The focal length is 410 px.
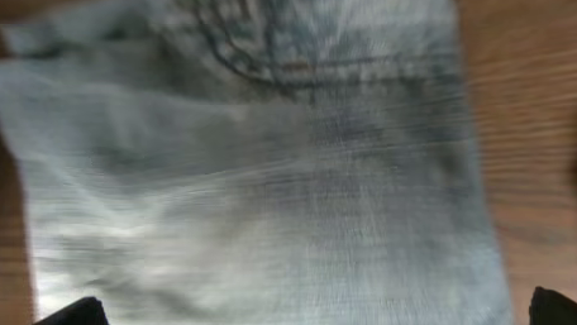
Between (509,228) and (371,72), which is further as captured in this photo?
(509,228)

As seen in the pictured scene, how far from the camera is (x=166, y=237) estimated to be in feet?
0.552

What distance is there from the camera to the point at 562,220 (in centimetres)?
15.2

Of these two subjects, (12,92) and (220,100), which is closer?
(220,100)

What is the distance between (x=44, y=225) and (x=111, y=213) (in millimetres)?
40

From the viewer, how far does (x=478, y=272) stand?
14.7 cm

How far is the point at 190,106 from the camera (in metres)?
0.150

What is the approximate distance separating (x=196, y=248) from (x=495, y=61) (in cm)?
14.0

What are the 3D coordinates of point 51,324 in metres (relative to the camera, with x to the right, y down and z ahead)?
(-0.044, 0.030, 0.076)

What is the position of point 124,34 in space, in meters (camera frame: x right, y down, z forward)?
(-0.057, -0.045, 0.146)

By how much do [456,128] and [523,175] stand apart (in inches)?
1.48

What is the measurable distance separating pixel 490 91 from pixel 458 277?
0.074 m

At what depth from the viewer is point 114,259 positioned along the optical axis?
0.583ft

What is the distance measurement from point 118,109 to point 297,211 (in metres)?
0.078

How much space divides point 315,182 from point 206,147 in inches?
1.68

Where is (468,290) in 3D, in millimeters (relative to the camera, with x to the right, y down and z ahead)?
(66, 46, 146)

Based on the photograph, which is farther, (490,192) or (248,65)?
(490,192)

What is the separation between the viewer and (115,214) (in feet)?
0.573

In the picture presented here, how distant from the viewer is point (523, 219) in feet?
0.514

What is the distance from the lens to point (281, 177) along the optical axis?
0.151m

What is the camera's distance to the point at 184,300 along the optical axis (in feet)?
0.546
